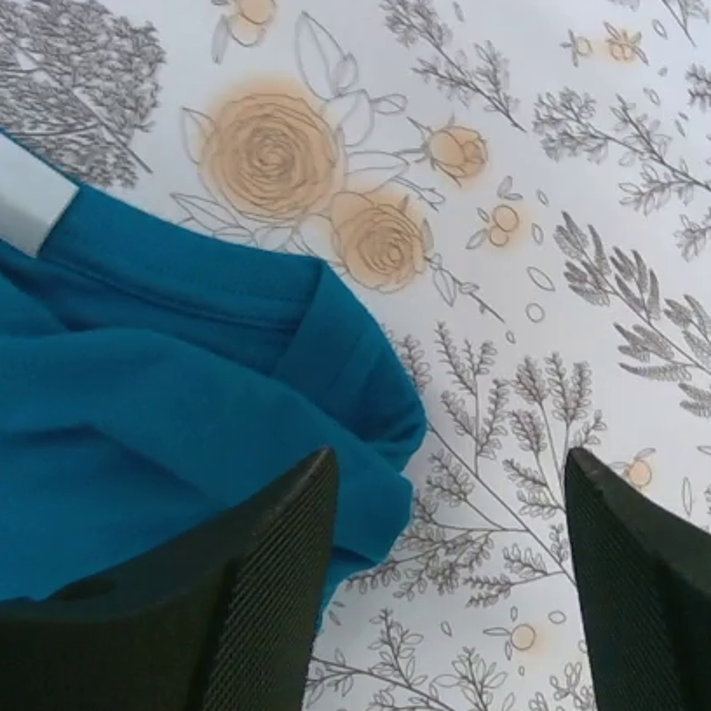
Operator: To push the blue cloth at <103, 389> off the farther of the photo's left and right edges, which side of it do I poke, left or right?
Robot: Left.
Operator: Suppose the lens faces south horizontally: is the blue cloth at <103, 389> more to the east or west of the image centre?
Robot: East.
